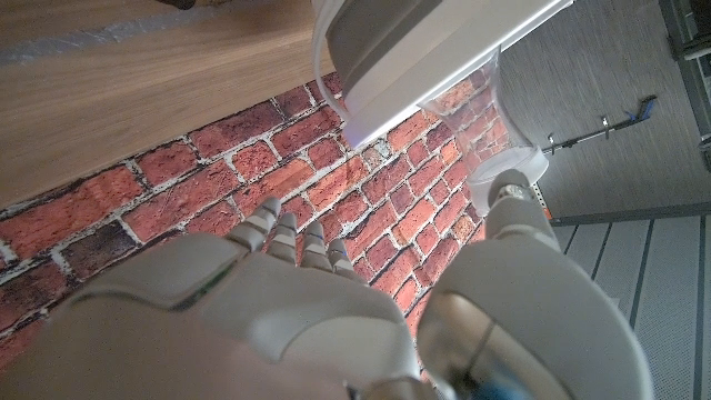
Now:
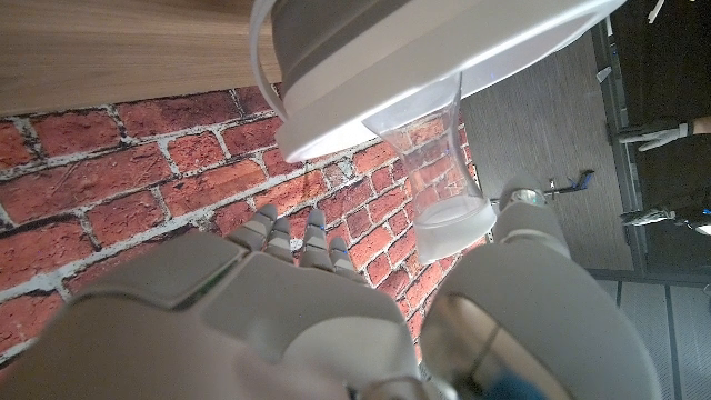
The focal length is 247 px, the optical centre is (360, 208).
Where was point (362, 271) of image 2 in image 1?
[412, 244]
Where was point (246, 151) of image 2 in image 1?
[293, 151]
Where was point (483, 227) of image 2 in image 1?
[534, 175]
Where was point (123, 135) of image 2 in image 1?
[199, 157]
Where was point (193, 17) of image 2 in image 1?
[244, 43]
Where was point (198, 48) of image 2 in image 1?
[247, 69]
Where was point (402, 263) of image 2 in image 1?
[449, 231]
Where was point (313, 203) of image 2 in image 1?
[358, 188]
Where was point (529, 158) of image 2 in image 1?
[573, 98]
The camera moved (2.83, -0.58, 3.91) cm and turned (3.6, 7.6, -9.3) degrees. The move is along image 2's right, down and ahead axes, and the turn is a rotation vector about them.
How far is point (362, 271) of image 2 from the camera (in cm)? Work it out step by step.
In image 1: (412, 244)
Lens distortion: small
Without the rotation = (412, 244) rotated by (-3.6, -7.6, 9.3) degrees = (371, 264)
Shift in x = 371 - 362 = 9 px, too small to triangulate
Depth ≈ 66.0 cm
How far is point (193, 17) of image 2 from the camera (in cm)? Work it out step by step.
In image 1: (244, 43)
Lens distortion: small, but non-square pixels can throw off triangulation
Depth ≈ 29.9 cm
